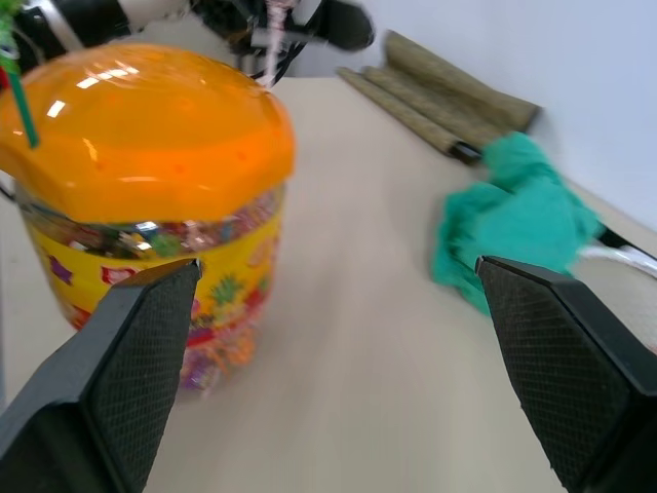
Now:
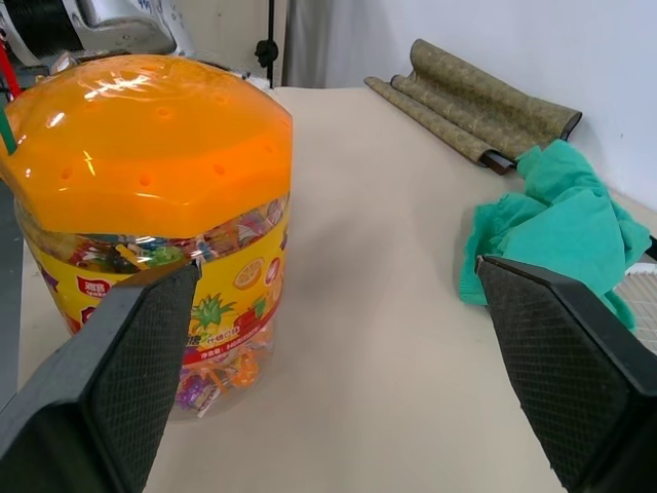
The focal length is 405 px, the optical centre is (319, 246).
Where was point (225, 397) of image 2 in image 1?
[225, 377]
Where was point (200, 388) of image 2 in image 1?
[204, 369]
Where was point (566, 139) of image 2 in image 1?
[524, 131]
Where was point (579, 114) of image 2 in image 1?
[538, 108]
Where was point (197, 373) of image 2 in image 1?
[203, 354]
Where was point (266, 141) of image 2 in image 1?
[273, 137]
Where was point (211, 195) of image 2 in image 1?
[229, 187]
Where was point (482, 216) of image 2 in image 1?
[453, 203]
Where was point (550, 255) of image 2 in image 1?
[514, 238]
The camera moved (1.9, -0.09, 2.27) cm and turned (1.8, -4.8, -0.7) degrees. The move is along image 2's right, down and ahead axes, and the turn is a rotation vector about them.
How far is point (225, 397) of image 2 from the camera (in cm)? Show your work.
Match in image 1: (225, 377)
Lens distortion: small
Without the rotation = (225, 377) rotated by (-1.8, 4.8, 0.7) degrees = (258, 388)
Shift in x = 258 - 225 = 33 px
Pixels from centre = 258 - 319 = -61 px
Depth = (focal length * move right - pixels from centre * move ahead) / shift = (405 * 1.9 - (-61) * 2.27) / 33 = (769.5 - (-138.47)) / 33 = 907.97 / 33 = 27.5 cm
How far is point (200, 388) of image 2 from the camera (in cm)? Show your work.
Match in image 1: (204, 369)
Lens distortion: small
Without the rotation = (204, 369) rotated by (-1.8, 4.8, 0.7) degrees = (237, 379)
Shift in x = 237 - 200 = 37 px
Pixels from centre = 237 - 319 = -82 px
Depth = (focal length * move right - pixels from centre * move ahead) / shift = (405 * 1.9 - (-82) * 2.27) / 37 = (769.5 - (-186.14)) / 37 = 955.64 / 37 = 25.8 cm
